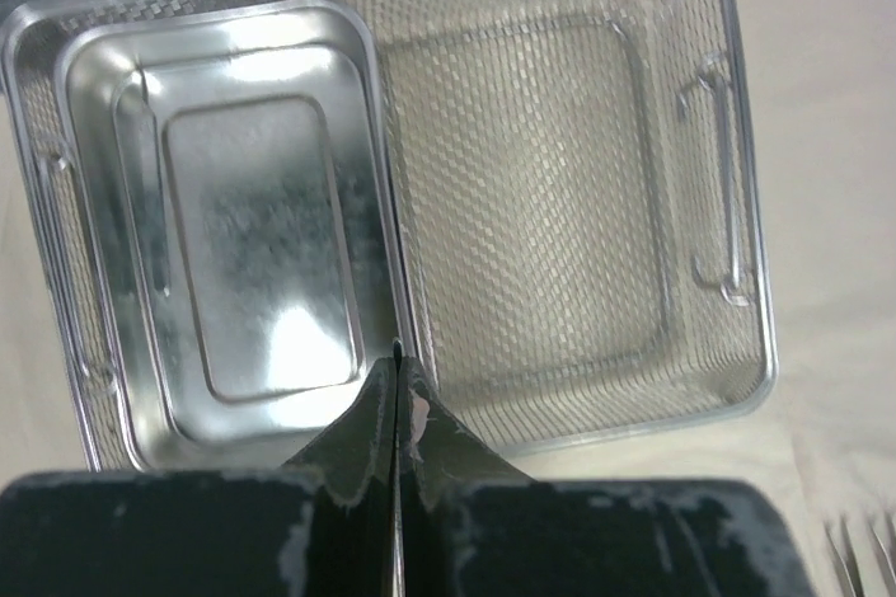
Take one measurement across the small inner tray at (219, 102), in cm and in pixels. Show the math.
Physical span: about 16.3 cm
Opposite edges: (96, 254), (382, 214)
Span in pixels = sqrt((382 - 96)^2 + (254 - 214)^2) = 289 px
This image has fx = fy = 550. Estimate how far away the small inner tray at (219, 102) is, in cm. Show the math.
Depth = focal length * physical span / span in pixels = 550 * 16.3 / 289 = 31.0 cm
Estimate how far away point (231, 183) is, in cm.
32.2
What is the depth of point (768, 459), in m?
0.35
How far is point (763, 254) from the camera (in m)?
0.33
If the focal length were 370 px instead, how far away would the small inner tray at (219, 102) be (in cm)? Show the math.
Depth = focal length * physical span / span in pixels = 370 * 16.3 / 289 = 20.9 cm
